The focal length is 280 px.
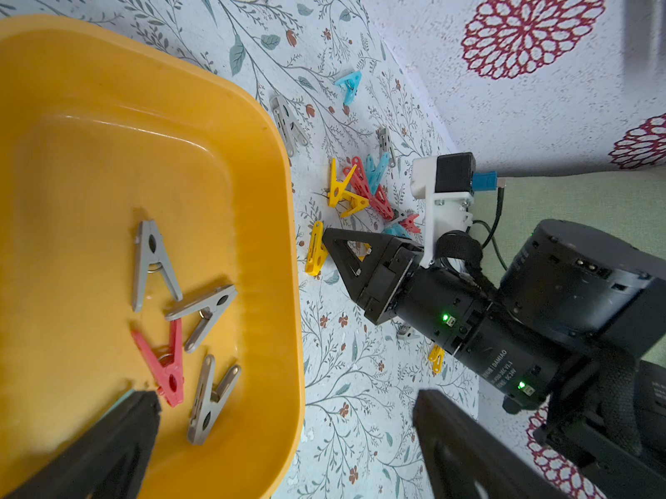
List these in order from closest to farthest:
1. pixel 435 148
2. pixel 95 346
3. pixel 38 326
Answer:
pixel 38 326 → pixel 95 346 → pixel 435 148

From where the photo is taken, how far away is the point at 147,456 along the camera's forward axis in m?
0.078

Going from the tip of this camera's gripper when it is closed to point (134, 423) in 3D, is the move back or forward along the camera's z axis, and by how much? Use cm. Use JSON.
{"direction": "back", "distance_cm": 2.3}

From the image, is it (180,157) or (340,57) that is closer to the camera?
(180,157)

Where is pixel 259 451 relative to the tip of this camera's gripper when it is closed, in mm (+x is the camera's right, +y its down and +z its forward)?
(-37, 81, 93)

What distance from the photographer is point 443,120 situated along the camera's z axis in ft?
2.171

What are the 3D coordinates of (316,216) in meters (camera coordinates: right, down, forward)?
(-0.022, -0.036, 0.321)

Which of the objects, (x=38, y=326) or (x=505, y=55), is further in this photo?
(x=505, y=55)

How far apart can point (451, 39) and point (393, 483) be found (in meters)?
0.660

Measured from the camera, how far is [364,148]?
40.9cm

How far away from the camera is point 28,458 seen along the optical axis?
4.73 inches

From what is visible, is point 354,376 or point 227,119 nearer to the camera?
point 227,119

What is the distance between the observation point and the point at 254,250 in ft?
0.717

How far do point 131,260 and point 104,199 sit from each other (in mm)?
39

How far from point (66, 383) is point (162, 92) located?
0.542ft

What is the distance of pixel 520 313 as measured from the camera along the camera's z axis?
0.200 m

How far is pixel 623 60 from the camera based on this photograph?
0.516 m

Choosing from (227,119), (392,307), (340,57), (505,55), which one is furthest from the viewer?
(505,55)

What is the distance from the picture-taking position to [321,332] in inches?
12.33

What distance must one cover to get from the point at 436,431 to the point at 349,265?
19.7cm

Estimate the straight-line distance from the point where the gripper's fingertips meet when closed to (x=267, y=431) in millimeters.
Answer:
133

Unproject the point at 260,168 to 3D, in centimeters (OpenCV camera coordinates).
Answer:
(-5.8, -6.0, 21.1)

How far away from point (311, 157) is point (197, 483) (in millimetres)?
289

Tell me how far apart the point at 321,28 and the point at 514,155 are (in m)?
0.574

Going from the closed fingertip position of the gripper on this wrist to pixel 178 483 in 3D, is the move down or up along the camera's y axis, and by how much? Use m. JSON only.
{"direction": "down", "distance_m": 0.088}

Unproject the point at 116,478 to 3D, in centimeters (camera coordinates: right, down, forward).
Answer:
(-5.9, 5.9, 6.8)

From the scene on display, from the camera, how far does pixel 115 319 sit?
155mm
